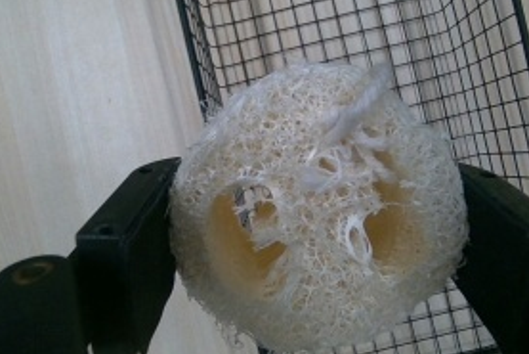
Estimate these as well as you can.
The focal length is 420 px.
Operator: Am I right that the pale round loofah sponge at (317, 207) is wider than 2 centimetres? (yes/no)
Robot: Yes
